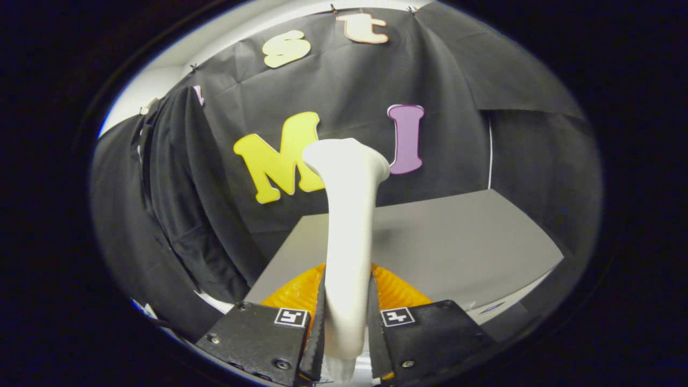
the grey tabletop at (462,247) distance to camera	199 mm.
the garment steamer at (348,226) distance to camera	127 mm.
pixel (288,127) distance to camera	511 mm.
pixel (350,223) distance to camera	128 mm.
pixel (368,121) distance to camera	503 mm.
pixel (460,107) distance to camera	416 mm.
